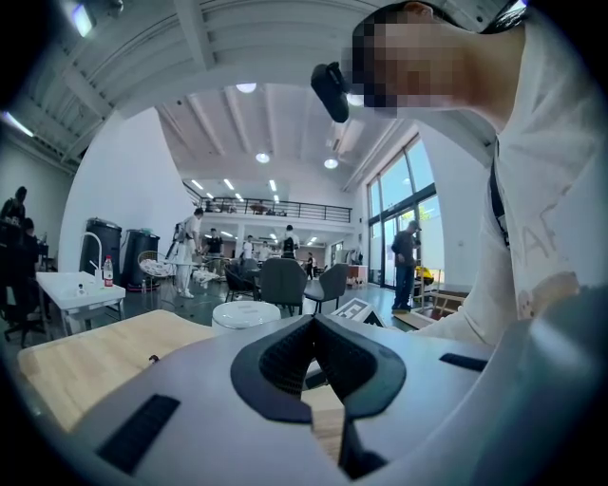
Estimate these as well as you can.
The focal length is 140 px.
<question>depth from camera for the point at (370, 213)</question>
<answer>Roughly 604 centimetres</answer>
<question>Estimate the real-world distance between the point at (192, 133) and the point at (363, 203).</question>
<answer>Roughly 814 centimetres</answer>
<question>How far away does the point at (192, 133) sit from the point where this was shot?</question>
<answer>Roughly 418 centimetres</answer>
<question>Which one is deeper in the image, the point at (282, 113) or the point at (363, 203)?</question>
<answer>The point at (363, 203)</answer>
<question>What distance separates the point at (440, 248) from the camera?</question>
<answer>Roughly 263 centimetres</answer>
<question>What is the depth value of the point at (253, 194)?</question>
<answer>Roughly 646 centimetres</answer>
